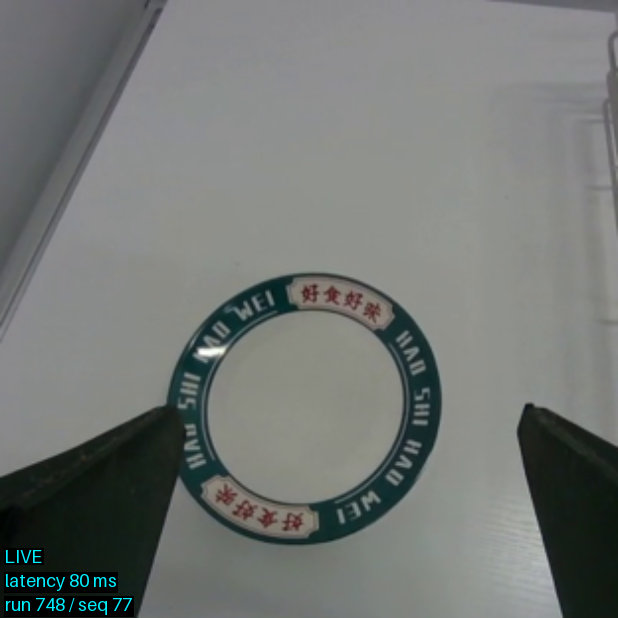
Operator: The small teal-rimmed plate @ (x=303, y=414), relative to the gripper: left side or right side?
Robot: left
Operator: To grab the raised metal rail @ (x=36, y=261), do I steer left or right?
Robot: left
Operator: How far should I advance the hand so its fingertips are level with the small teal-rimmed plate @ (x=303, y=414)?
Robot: about 0.131 m
